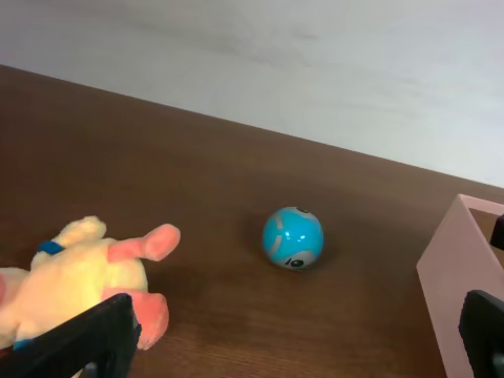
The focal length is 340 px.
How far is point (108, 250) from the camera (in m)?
0.23
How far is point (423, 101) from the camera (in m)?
0.58
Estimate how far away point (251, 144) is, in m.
0.55
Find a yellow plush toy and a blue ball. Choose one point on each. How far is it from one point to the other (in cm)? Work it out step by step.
Yellow plush toy: pixel (22, 300), depth: about 21.7 cm
Blue ball: pixel (293, 239), depth: about 31.0 cm
Offset in the image plane: about 17.4 cm
Depth offset = 31.0 - 21.7 = 9.3 cm
Straight-line distance = sqrt(offset in the image plane^2 + depth offset^2) = sqrt(17.4^2 + 9.3^2) = 19.7 cm
